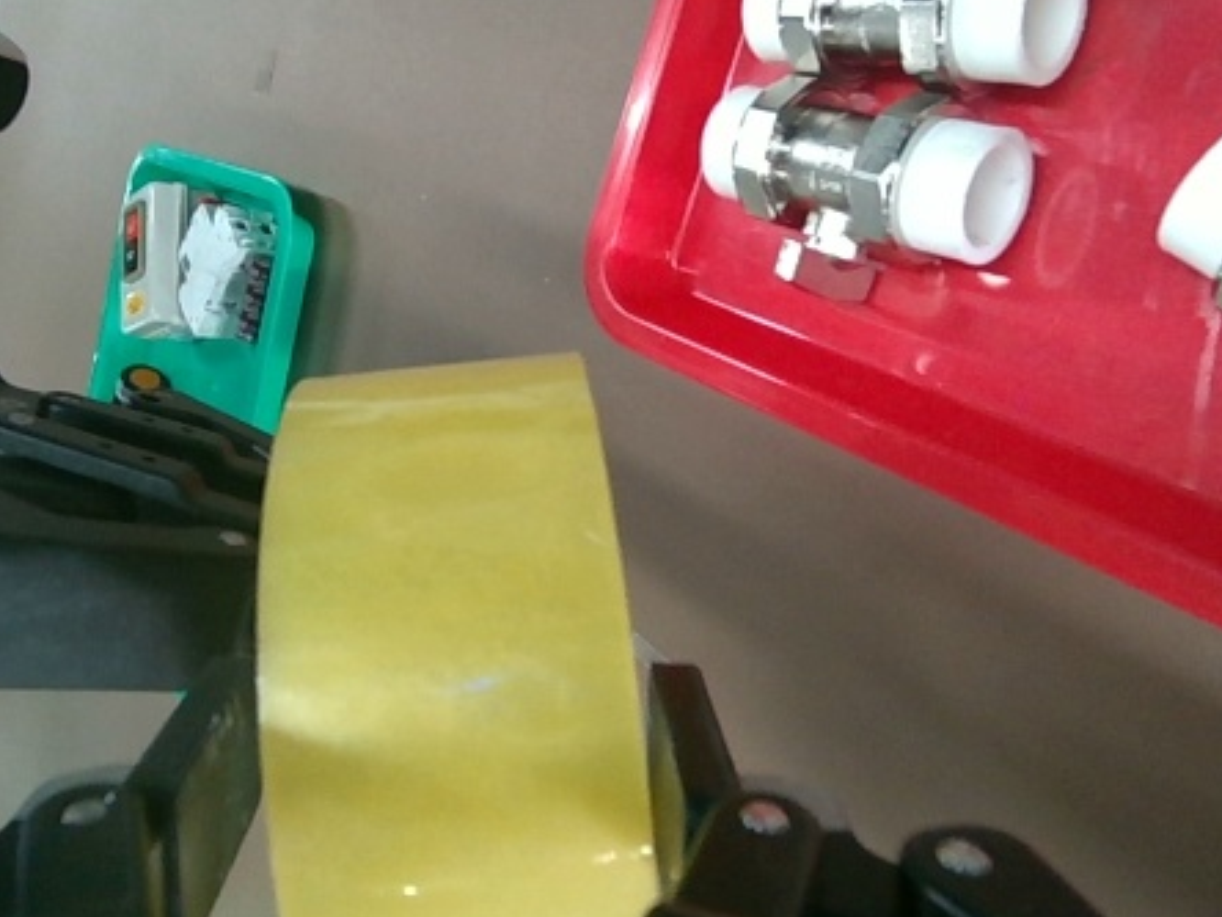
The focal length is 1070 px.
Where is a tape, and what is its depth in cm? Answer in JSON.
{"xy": [452, 739], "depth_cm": 13.4}
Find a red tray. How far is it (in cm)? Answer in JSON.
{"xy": [1063, 386], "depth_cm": 31.6}
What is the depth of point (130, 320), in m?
0.723
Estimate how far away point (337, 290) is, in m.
0.630
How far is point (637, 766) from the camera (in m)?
0.134
